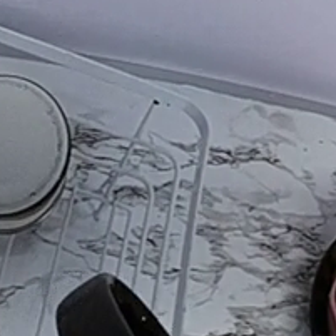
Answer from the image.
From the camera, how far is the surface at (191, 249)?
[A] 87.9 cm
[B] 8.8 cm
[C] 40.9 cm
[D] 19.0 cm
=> C
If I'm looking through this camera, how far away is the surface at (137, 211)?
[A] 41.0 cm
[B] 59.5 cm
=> A
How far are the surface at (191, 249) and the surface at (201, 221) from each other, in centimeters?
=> 2.7 cm
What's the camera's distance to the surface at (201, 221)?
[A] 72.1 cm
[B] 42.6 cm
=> B
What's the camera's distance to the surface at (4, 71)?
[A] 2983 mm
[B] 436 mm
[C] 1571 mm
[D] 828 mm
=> B
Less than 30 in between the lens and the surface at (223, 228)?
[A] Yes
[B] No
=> A
